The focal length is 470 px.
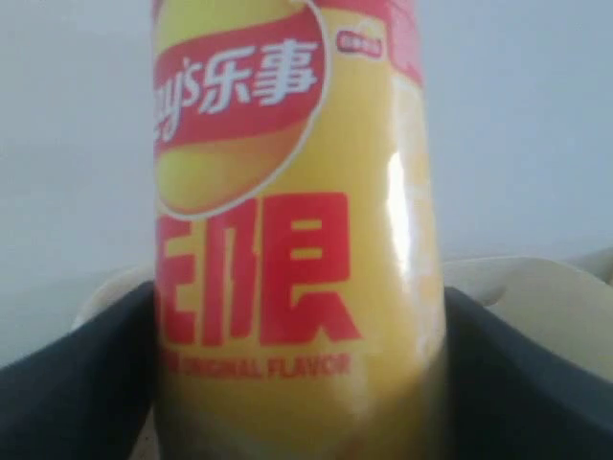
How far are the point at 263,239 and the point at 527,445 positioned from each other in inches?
2.07

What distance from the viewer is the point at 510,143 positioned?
284 mm

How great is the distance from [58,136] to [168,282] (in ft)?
0.573

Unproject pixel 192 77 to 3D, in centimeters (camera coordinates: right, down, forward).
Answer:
(-2.0, -2.3, 8.3)

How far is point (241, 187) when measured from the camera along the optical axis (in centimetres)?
7.8

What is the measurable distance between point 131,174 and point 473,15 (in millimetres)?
187

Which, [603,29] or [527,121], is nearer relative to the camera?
[603,29]

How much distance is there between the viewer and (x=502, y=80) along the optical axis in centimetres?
25.3

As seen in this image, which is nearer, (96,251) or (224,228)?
(224,228)

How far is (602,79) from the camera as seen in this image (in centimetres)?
26.5

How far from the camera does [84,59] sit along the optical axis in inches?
8.09

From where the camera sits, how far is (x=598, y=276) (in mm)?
378

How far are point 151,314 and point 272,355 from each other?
0.042m

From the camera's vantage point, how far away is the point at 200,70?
8.3cm

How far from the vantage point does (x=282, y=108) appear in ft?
0.257

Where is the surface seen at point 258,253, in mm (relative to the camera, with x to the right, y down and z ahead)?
(-7, 7, 76)

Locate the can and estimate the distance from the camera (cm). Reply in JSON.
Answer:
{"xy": [286, 240], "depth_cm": 7.5}

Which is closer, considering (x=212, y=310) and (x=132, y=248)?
(x=212, y=310)
